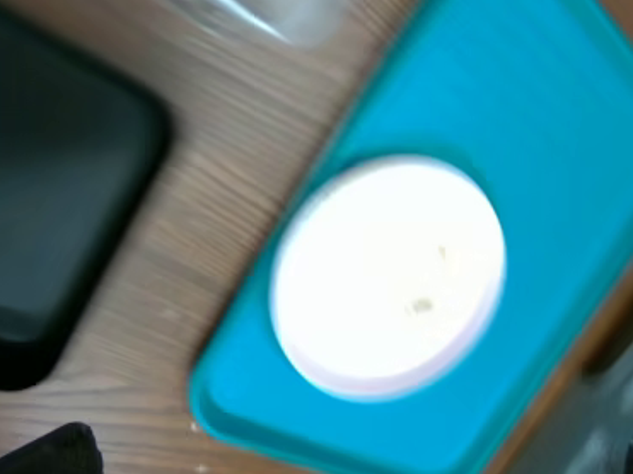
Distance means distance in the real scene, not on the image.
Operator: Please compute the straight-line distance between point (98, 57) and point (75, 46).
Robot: Around 0.011m
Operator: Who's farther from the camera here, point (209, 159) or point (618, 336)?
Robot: Point (618, 336)
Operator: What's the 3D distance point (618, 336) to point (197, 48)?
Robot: Around 0.477m
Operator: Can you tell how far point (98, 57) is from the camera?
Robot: Around 0.314m
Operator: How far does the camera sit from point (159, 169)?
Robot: Around 0.343m
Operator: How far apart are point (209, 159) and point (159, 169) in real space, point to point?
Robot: Around 0.030m
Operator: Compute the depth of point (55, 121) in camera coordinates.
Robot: Around 0.317m
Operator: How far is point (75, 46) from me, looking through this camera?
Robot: Around 0.310m
